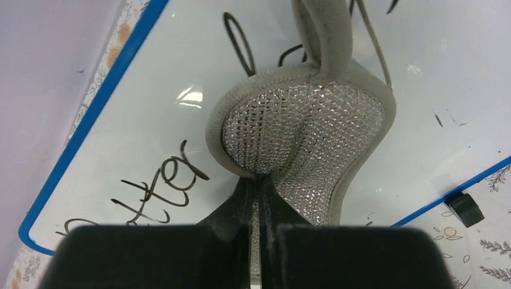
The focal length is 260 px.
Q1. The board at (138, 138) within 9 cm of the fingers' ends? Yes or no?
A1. Yes.

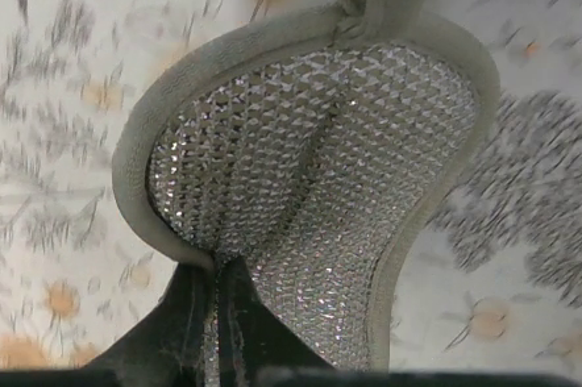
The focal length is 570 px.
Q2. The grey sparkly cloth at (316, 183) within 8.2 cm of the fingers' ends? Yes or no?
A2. Yes.

